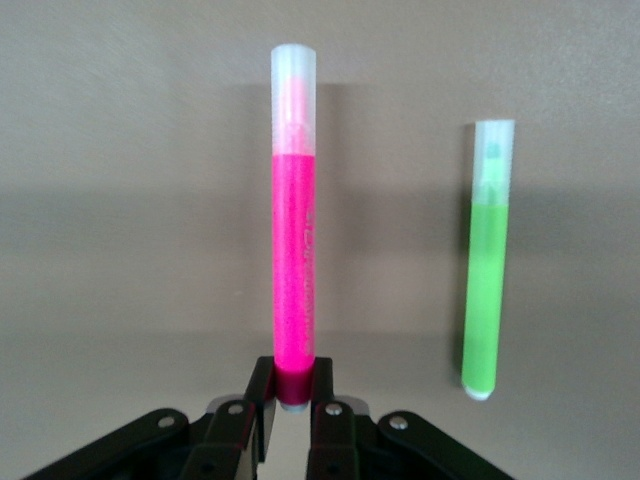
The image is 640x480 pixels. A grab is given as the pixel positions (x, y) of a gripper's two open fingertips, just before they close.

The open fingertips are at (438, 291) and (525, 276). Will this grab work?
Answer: Yes

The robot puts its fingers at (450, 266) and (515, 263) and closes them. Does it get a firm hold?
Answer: Yes

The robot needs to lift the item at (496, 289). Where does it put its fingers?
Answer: [[442, 269], [523, 266]]

